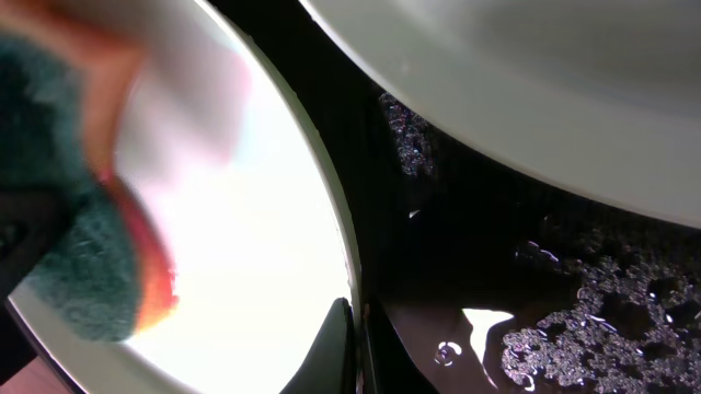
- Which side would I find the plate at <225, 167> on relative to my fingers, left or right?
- Left
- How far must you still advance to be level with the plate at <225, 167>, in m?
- 0.028 meters
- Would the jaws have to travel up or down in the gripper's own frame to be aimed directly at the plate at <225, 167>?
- Up
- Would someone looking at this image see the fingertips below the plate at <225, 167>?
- Yes
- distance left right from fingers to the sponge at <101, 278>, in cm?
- Left 9.6 centimeters
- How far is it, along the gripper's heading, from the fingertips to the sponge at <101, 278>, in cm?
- 3.9 centimeters
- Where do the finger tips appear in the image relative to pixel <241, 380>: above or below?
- Above
